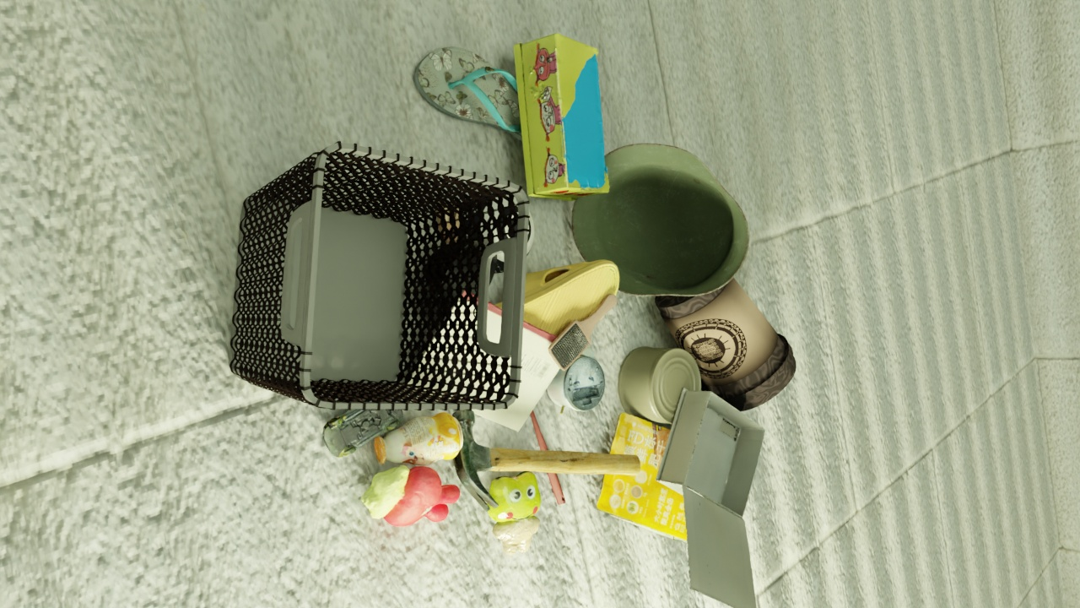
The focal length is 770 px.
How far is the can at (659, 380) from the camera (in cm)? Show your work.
Opposite edges: (617, 385), (701, 385)
True span ≈ 13.9 cm
Apparent span = 701 − 617 = 84 px
Depth = focal length × true span ÷ apparent span = 770 × 13.9 ÷ 84 = 127.4 cm
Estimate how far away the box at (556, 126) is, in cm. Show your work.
Opposite edges: (553, 34), (568, 196)
True span ≈ 23.7 cm
Apparent span = √((568 − 553)² + (196 − 34)²) = 163 px
Depth = focal length × true span ÷ apparent span = 770 × 23.7 ÷ 163 = 112.0 cm
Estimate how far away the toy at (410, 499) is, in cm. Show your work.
Opposite edges: (361, 497), (459, 496)
True span ≈ 12.5 cm
Apparent span = √((459 − 361)² + (497 − 496)²) = 98 px
Depth = focal length × true span ÷ apparent span = 770 × 12.5 ÷ 98 = 98.2 cm
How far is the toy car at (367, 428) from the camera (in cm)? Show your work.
Opposite edges: (329, 451), (400, 411)
True span ≈ 10.1 cm
Apparent span = √((400 − 329)² + (451 − 411)²) = 81 px
Depth = focal length × true span ÷ apparent span = 770 × 10.1 ÷ 81 = 96.0 cm
